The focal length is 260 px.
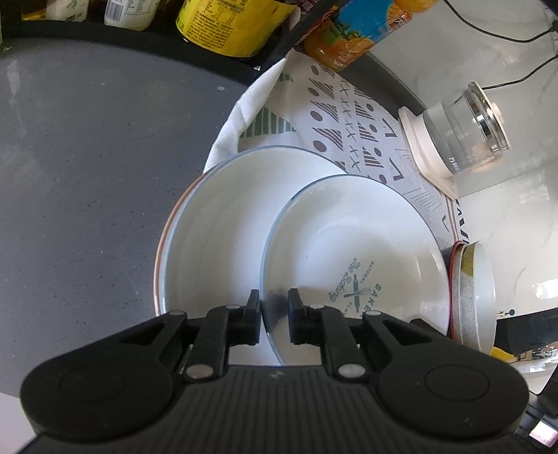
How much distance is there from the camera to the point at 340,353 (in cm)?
6.7

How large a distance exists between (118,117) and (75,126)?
36mm

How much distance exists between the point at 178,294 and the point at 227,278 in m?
0.038

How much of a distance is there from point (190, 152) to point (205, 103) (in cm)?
5.6

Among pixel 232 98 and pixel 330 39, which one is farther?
pixel 330 39

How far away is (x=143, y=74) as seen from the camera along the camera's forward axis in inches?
6.85

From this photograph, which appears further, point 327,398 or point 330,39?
point 330,39

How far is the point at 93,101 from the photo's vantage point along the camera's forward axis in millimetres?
145

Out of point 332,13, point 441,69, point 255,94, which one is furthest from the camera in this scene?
point 441,69

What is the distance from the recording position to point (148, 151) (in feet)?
0.546

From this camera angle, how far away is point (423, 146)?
0.407 metres

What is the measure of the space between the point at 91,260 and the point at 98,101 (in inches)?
4.85

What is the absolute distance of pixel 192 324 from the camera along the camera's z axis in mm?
89

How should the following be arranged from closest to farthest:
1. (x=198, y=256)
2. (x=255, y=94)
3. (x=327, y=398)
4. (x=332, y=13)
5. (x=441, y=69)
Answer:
(x=327, y=398)
(x=198, y=256)
(x=255, y=94)
(x=332, y=13)
(x=441, y=69)

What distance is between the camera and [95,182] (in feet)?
0.459

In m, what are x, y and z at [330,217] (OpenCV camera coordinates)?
(0.040, -0.011, 0.191)

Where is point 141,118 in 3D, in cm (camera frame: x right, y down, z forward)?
(-10.4, -8.8, 16.8)

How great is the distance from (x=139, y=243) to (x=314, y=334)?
12.0cm

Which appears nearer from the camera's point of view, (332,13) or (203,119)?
(203,119)

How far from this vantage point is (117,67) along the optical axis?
6.32 inches

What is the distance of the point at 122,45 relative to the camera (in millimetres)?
162

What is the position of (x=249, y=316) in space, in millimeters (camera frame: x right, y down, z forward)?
(-11, 35, 104)

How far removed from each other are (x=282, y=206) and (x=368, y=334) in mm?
118
